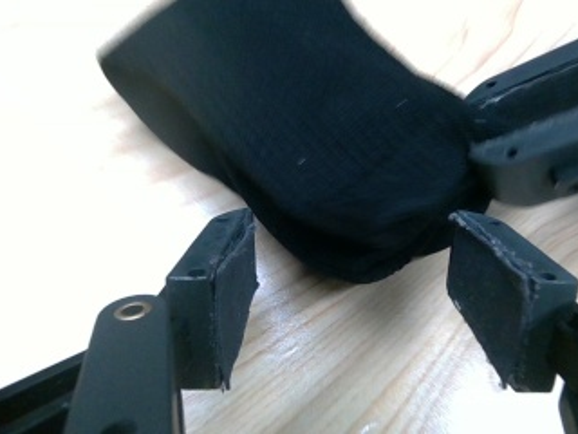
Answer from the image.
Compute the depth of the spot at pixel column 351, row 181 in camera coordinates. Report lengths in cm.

approx. 9.2cm

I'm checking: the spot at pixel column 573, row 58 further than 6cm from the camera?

yes

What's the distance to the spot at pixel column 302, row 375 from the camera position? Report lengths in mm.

approx. 101mm

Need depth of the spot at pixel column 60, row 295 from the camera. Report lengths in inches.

approx. 4.4in

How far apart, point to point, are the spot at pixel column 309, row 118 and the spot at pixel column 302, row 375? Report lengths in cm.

approx. 6.6cm

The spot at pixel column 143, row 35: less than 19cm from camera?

yes

